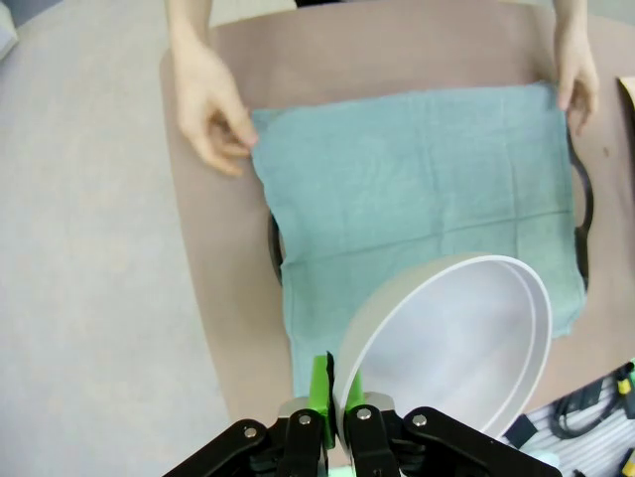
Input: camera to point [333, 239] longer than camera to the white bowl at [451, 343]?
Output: Yes
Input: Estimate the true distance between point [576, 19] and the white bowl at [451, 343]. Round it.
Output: Roughly 41 cm
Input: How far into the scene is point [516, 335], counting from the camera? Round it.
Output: Roughly 16 cm
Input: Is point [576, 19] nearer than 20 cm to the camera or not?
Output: No
